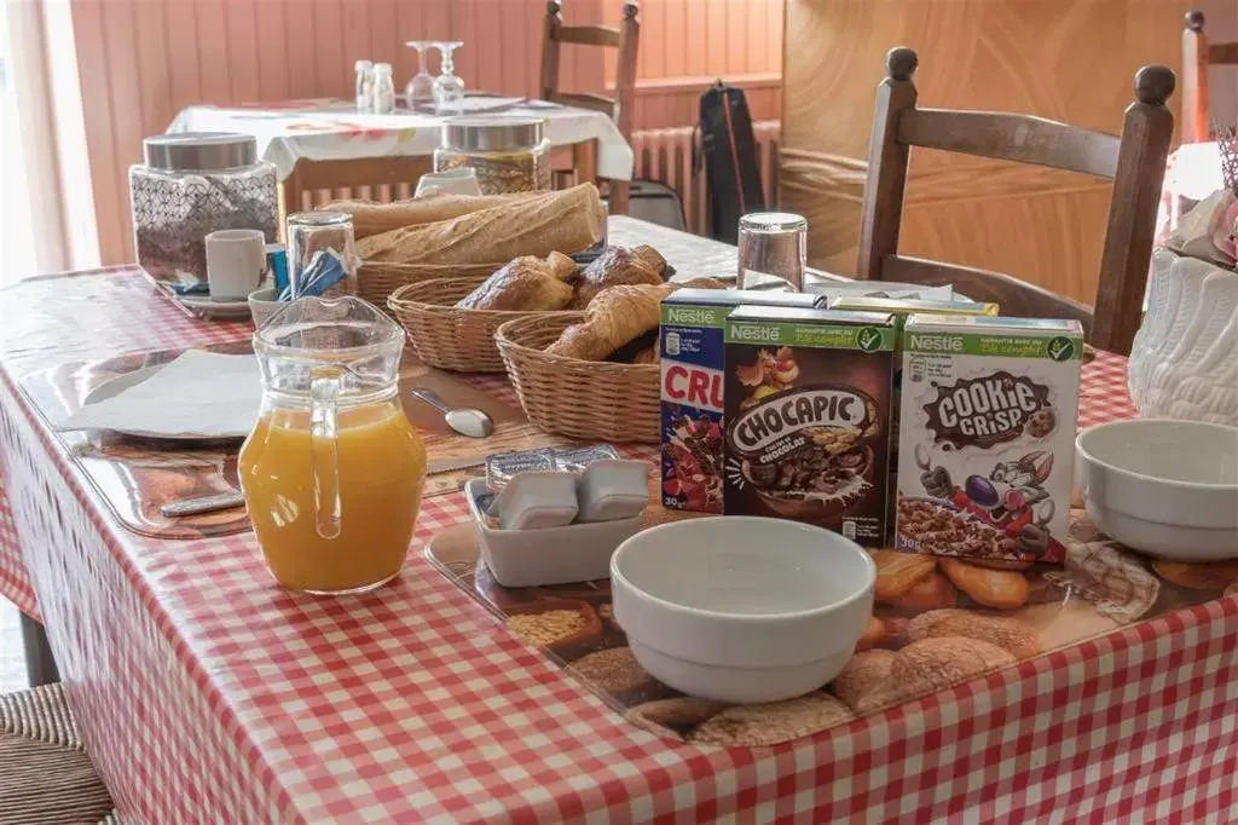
- How much distance lies between the baguette near 498,230 and the glass pitcher of orange juice near 331,449, point to point?
- 0.69 m.
- Estimate the camera's range to the point at 399,454.
- 1.29 m.
- What's the depth of the point at 707,428 in this frame?
- 1.36 m.
- Which one's further back, the baguette near 498,230 or the cereal box near 987,436?
- The baguette.
- How much distance lies between the cereal box near 987,436 and the white ceramic bowl near 741,606, point to point?
- 0.19 m.
